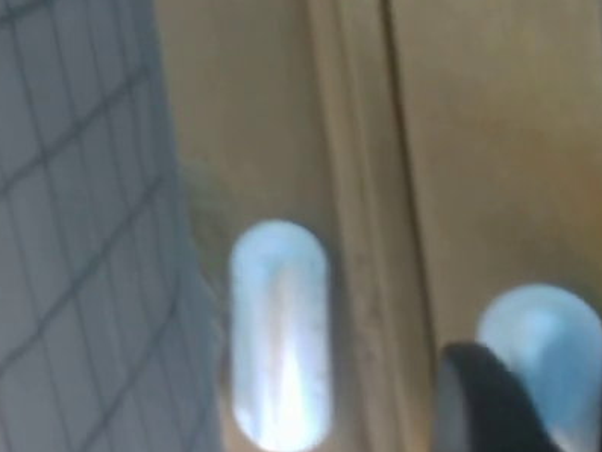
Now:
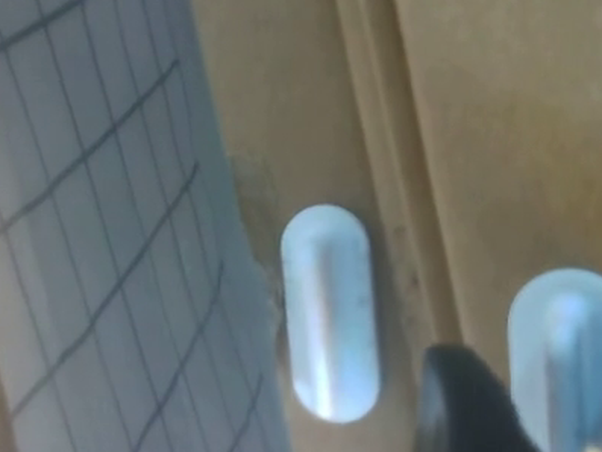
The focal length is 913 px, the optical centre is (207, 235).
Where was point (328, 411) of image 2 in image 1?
[271, 442]
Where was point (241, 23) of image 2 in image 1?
[204, 22]
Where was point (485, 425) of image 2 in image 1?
on the gripper
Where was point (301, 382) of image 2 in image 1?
[243, 410]
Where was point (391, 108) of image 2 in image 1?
[358, 123]
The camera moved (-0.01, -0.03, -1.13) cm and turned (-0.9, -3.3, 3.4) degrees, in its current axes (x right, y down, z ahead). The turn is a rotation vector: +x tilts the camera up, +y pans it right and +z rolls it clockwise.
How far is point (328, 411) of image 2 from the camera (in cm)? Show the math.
In image 1: (271, 442)
Lens distortion: small
Corrected for the turn = (271, 442) rotated by (0.9, 3.3, -3.4) degrees = (336, 422)
Parallax in y = 422 - 411 = 11 px
Pixels from centre = 422 - 235 = 187 px
Depth = (focal length * move down - pixels from centre * move ahead) / parallax = (913 * (-0.03) - 187 * (-1.13)) / 11 = (-27.39 - (-211.31)) / 11 = 183.92 / 11 = 16.7 cm
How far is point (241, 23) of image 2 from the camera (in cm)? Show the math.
In image 1: (204, 22)
Lens distortion: small
Corrected for the turn = (204, 22) rotated by (0.9, 3.3, -3.4) degrees = (244, 6)
Parallax in y = 6 - 23 = -17 px
Pixels from centre = 6 - 235 = -229 px
Depth = (focal length * move down - pixels from centre * move ahead) / parallax = (913 * (-0.03) - (-229) * (-1.13)) / (-17) = (-27.39 - 258.77) / (-17) = -286.16 / (-17) = 16.8 cm
